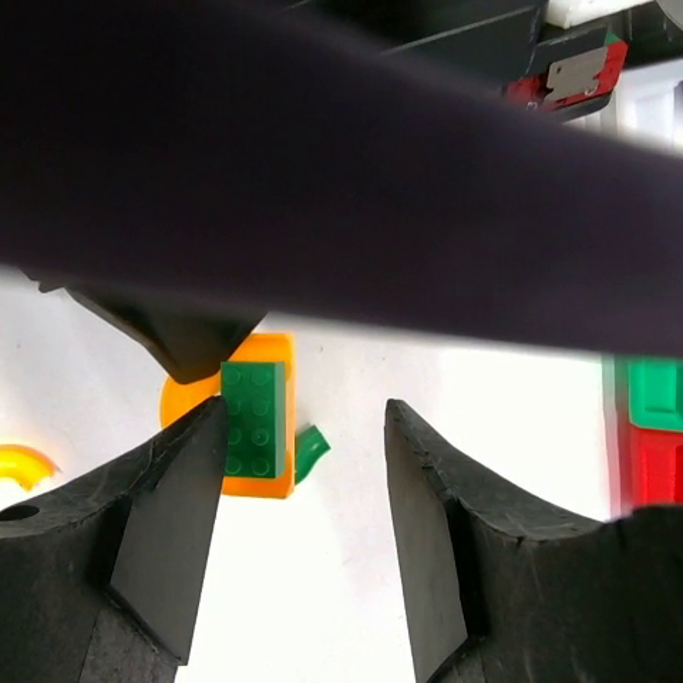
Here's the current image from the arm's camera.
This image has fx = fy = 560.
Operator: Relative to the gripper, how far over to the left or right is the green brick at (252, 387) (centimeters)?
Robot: 1.5cm to the left or so.
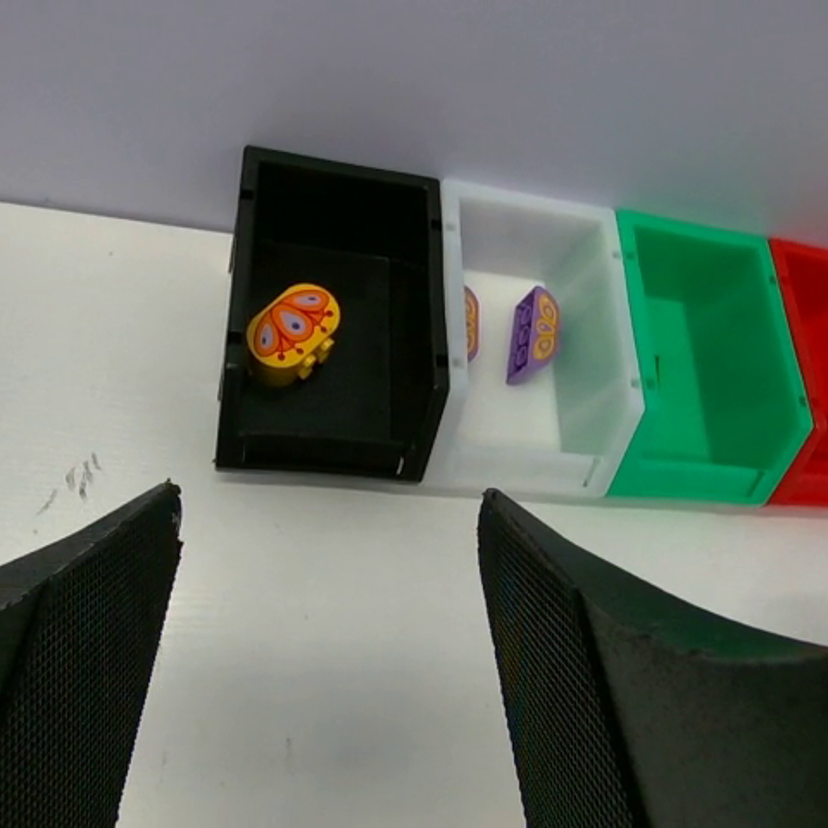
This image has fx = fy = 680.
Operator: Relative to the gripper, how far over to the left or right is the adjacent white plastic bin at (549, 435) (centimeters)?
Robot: 13.7cm to the right or so.
